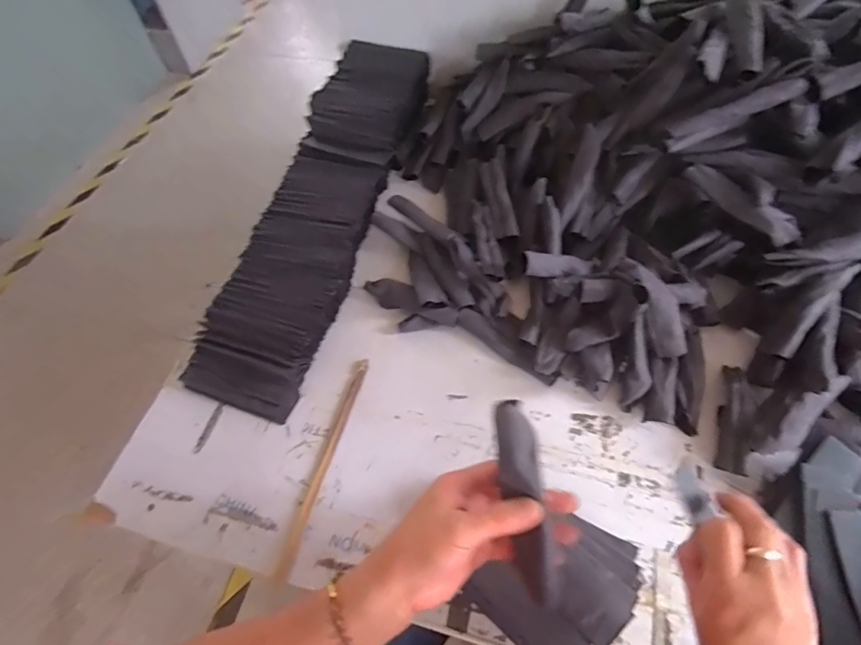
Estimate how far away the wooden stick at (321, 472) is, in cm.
55.4
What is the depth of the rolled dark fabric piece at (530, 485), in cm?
35.2
